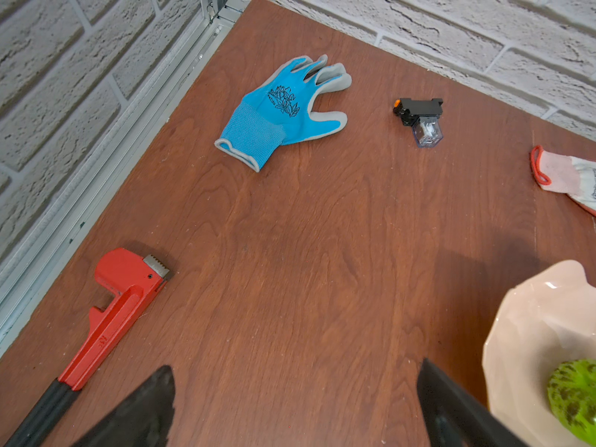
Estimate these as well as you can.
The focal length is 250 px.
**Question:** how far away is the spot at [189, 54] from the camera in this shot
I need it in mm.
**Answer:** About 417 mm

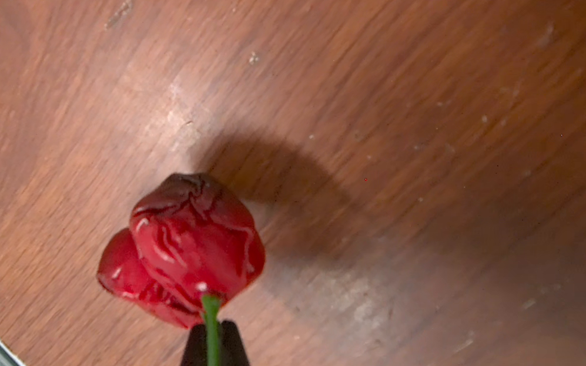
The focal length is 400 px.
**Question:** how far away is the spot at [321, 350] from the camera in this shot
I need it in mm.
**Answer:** About 122 mm

